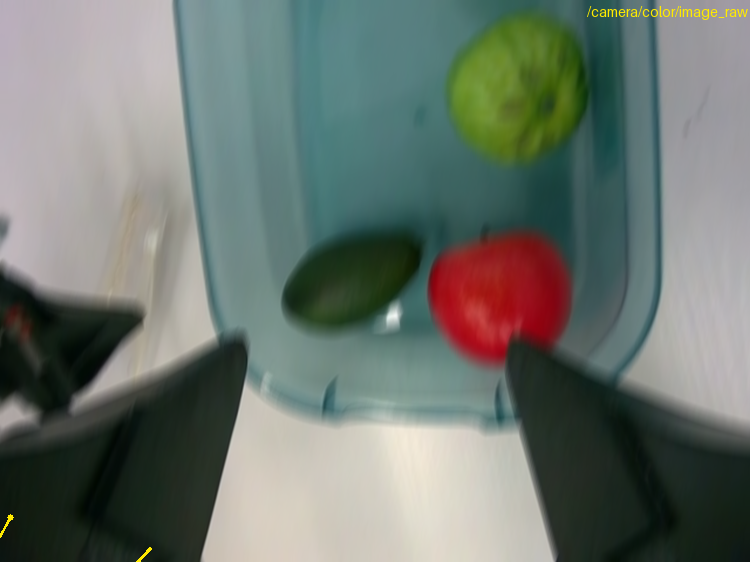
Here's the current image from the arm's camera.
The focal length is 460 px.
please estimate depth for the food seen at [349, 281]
About 286 millimetres from the camera.

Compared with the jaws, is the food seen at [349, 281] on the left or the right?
Easy: left.

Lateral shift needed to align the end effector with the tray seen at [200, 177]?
From here, 108 millimetres left.

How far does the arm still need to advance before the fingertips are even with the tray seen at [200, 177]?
The tray seen at [200, 177]: 152 millimetres.

